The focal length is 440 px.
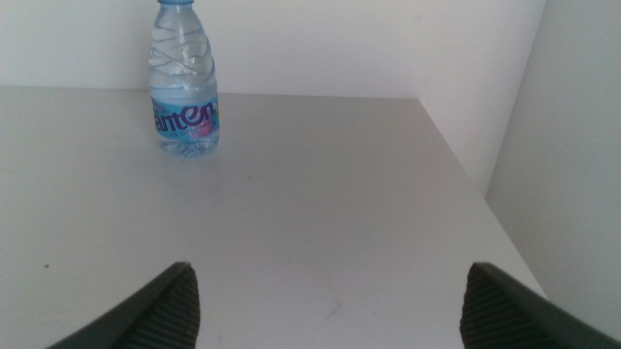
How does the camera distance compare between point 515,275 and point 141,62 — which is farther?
point 141,62

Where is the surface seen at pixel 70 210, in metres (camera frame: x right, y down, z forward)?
(-0.205, 0.030, 0.387)

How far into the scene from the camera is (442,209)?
418 mm

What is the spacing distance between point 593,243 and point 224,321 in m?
0.439

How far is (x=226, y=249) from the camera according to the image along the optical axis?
1.159ft

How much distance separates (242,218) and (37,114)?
1.134ft

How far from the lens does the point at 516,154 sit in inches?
26.59

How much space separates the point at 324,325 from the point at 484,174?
21.95 inches

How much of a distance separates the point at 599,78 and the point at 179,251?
48.9 cm

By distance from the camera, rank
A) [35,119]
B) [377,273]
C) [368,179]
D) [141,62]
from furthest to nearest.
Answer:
1. [141,62]
2. [35,119]
3. [368,179]
4. [377,273]

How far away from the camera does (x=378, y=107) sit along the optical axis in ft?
2.106

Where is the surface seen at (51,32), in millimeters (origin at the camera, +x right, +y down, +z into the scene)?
(-324, -185, 565)

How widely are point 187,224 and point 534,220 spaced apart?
0.495m

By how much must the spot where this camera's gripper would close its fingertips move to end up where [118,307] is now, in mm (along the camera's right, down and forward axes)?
(-46, -5, -27)

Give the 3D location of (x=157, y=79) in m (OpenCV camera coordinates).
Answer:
(-0.145, -0.097, 0.435)

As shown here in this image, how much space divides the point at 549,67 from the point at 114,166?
1.840ft

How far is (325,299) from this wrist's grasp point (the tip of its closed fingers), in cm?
20.0

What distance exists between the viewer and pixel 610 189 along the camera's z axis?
0.477 metres

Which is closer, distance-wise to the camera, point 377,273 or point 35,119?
point 377,273

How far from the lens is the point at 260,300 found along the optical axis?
1.008 feet

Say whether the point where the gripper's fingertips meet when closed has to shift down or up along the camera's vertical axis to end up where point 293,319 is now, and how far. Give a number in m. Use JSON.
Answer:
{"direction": "down", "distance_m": 0.063}

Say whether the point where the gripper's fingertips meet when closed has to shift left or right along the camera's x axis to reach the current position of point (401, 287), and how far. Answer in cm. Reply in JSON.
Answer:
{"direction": "right", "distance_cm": 6.4}

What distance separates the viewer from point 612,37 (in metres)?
0.474

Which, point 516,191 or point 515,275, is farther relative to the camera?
point 516,191

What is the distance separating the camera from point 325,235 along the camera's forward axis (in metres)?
0.376

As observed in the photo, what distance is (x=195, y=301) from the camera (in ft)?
0.383

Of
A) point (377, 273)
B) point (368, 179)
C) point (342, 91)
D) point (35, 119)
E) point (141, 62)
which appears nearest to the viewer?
point (377, 273)
